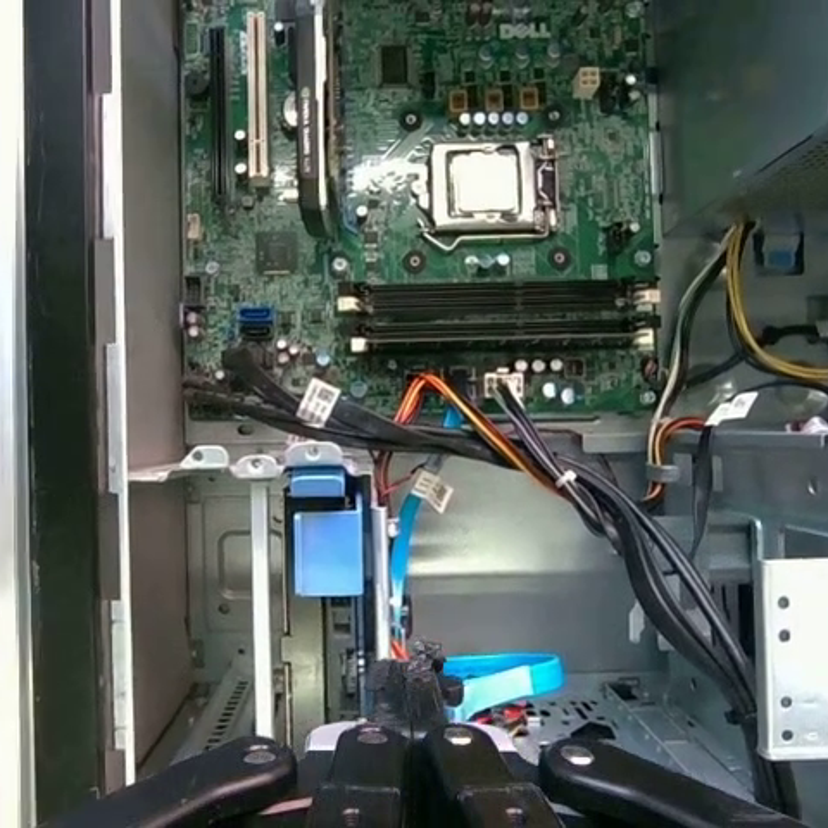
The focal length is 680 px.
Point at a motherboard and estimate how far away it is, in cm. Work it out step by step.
Pixel: (420, 173)
Opposite edges: (185, 208), (651, 208)
Apparent span = 651 - 185 = 466 px
True span ~ 24.2 cm
Depth = focal length * true span / apparent span = 680 * 24.2 / 466 = 35.3 cm
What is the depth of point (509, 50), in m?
0.354
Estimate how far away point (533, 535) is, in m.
0.367
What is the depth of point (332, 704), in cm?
21.6
